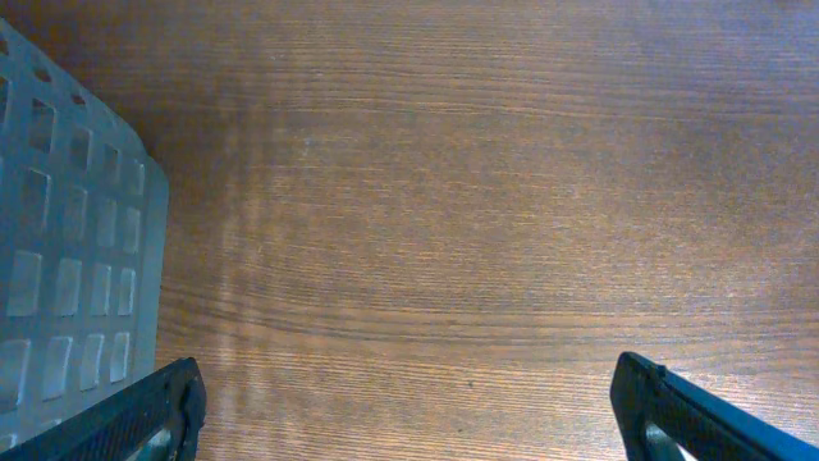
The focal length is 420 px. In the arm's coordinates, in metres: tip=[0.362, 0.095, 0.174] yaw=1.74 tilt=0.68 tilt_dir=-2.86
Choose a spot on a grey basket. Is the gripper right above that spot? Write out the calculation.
Grey basket: pixel (83, 185)
Going straight down, the gripper lands at: (434, 344)
Gap right in the image ≈ -0.181 m
Gap up in the image ≈ 0.082 m
Image right, in the arm's axes = (cos(yaw), sin(yaw)) = (cos(1.74), sin(1.74)) = (-0.168, 0.986)
Image up, in the arm's axes = (-sin(yaw), cos(yaw)) = (-0.986, -0.168)
Move = gap right × image right + gap up × image up = -0.181 × (-0.168, 0.986) + 0.082 × (-0.986, -0.168) = (-0.050, -0.192) m
New position = tip + move = (0.362, 0.095) + (-0.050, -0.192) = (0.312, -0.097) m
Length of the move = √((-0.050)² + (-0.192)²) = 0.198 m
Lined up (within 0.02 m)? 0.198 ≥ 0.02, so no
